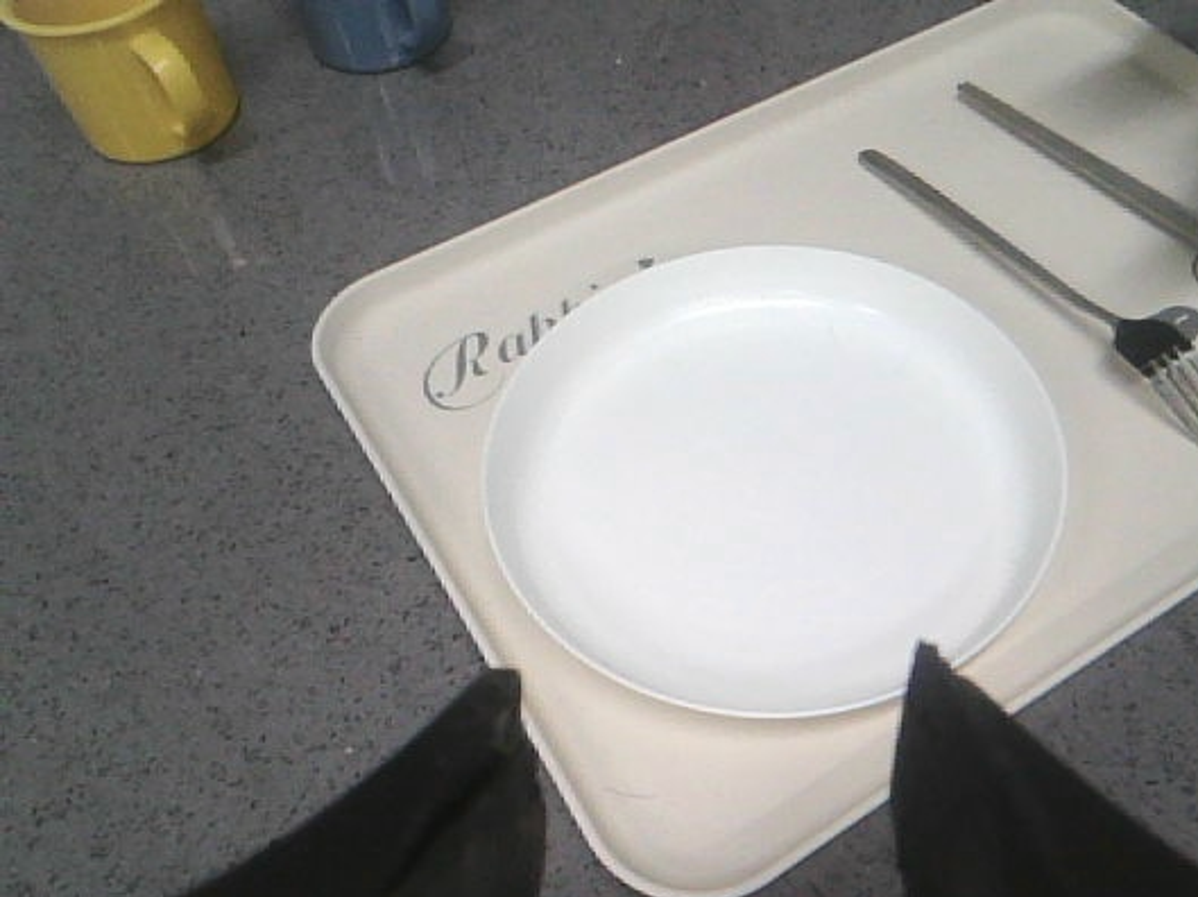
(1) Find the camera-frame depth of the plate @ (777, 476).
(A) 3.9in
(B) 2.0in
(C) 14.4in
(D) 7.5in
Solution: (C)
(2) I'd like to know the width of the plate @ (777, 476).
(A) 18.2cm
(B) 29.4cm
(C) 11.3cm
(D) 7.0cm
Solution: (A)
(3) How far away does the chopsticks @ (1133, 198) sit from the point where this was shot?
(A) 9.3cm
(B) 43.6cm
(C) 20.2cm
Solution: (B)
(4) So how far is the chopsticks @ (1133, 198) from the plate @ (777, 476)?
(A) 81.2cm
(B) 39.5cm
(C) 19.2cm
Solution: (C)
